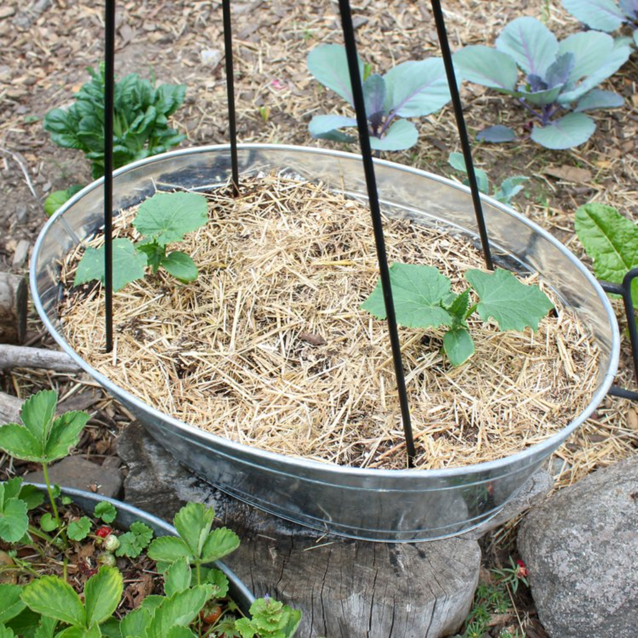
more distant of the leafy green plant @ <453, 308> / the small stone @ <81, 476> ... the small stone
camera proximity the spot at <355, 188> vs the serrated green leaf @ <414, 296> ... the serrated green leaf @ <414, 296>
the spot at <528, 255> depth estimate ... 3.9 feet
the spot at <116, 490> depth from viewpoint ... 4.2 feet
